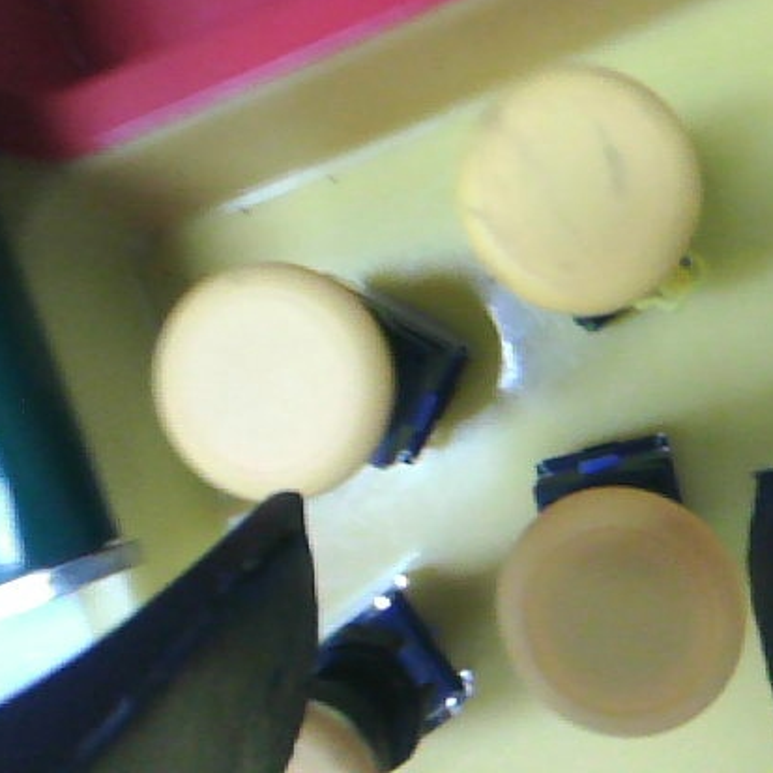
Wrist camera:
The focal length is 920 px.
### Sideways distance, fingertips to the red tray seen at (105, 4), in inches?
From here, 4.2 in to the left.

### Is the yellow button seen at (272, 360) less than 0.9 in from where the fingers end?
No.

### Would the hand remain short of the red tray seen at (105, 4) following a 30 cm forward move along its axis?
No.

